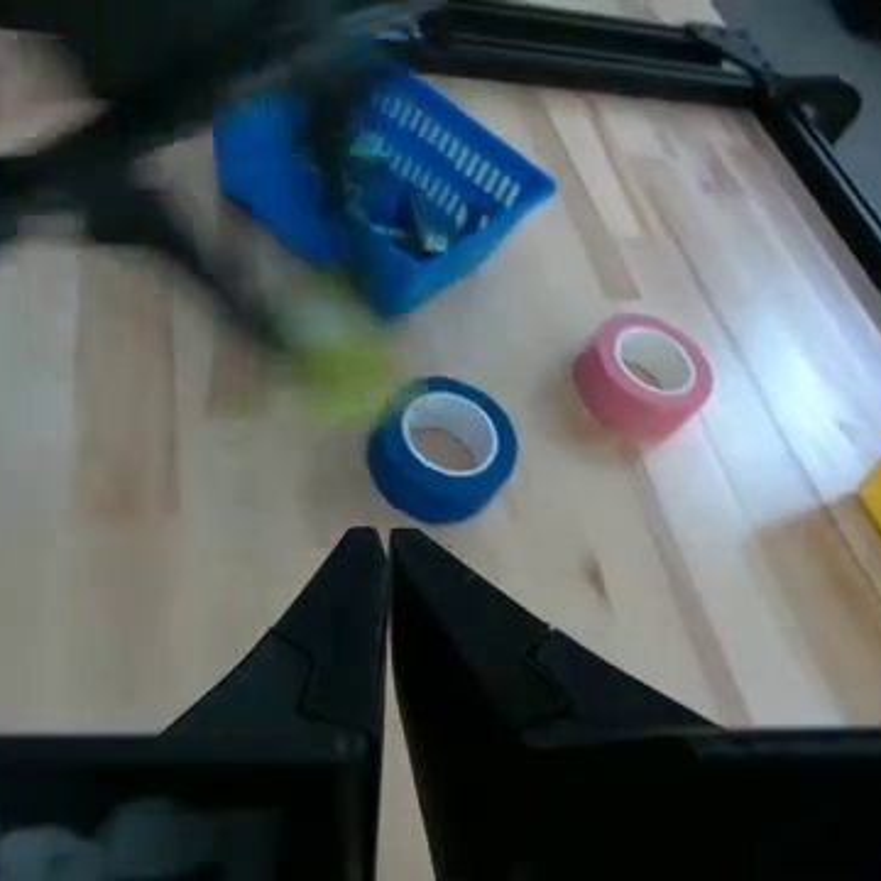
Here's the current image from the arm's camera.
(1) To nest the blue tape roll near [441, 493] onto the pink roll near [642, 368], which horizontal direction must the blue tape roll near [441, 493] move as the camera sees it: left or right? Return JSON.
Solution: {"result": "right"}
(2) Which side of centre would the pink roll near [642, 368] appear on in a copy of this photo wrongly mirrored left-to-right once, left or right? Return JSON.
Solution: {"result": "left"}
